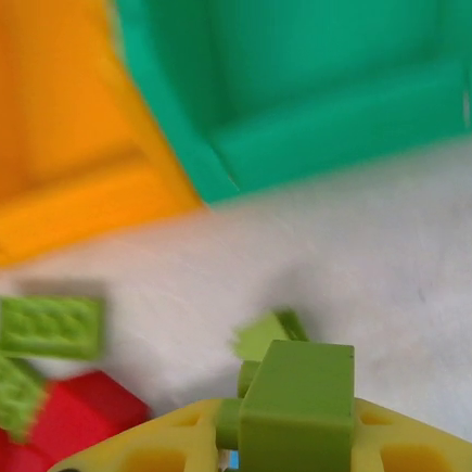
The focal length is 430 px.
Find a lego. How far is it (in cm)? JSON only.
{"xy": [39, 326], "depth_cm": 22.5}
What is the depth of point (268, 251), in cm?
20.3
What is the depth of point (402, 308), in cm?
18.5
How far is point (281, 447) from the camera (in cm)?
6.8
